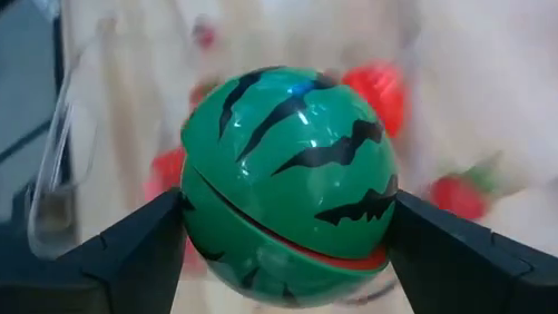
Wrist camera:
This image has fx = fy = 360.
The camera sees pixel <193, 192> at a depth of eighty-eight millimetres.
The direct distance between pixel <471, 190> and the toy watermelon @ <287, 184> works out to one hundred ninety-six millimetres.
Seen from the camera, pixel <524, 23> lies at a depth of two hundred fifty-two millimetres.
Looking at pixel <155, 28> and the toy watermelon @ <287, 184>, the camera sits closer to the toy watermelon @ <287, 184>.
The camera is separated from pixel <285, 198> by eighty millimetres.
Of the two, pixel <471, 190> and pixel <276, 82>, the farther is pixel <471, 190>.
